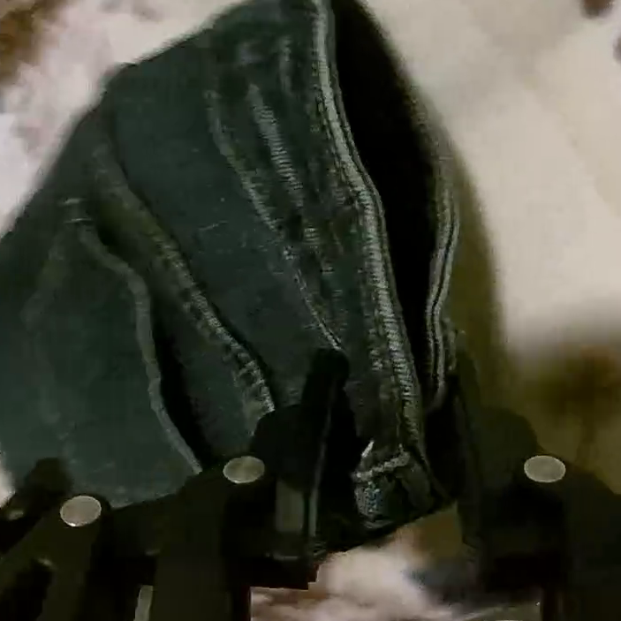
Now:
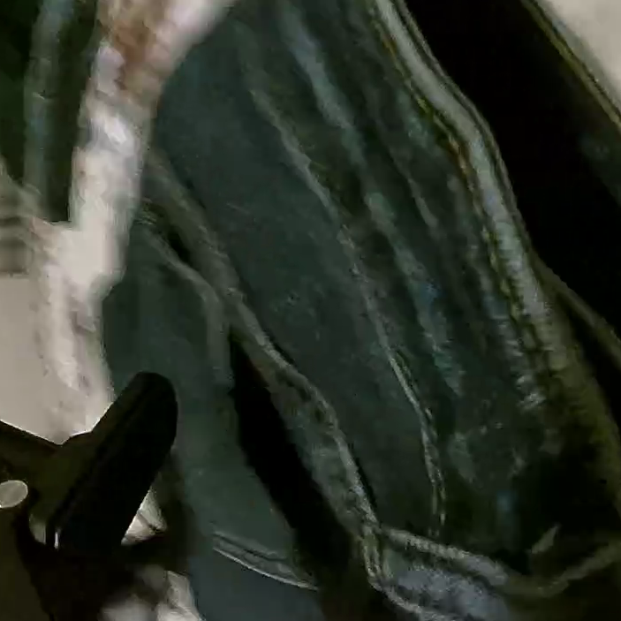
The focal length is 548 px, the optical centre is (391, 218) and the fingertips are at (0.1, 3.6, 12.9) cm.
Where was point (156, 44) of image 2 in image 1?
[47, 40]
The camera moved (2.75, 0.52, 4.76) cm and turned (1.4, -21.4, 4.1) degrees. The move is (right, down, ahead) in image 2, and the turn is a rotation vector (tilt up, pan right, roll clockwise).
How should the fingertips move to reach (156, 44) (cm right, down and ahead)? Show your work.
Same point in image 1: (47, 40)
Lens distortion: too large to triangulate
Depth by eye ≈ 28.3 cm
Right of the camera ≈ -13.5 cm
Down from the camera ≈ -10.0 cm
Offset = (right, down, depth) − fingertips = (-13.5, -10.0, 28.3) − (0.1, 3.6, 12.9) = (-13.6, -13.6, 15.4) cm
Would the fingertips close on that exact spot? no
